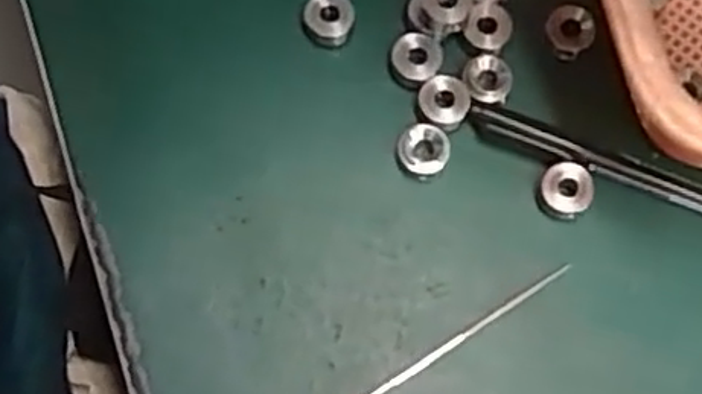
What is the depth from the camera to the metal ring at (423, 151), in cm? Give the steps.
Edge pixels: (421, 123), (421, 180)
True size across the line of sight: about 2.2 cm
Size in the image = 180 - 123 = 57 px
Focal length: about 960 px
Depth = focal length * true size / size in the image = 960 * 2.2 / 57 = 37.1 cm
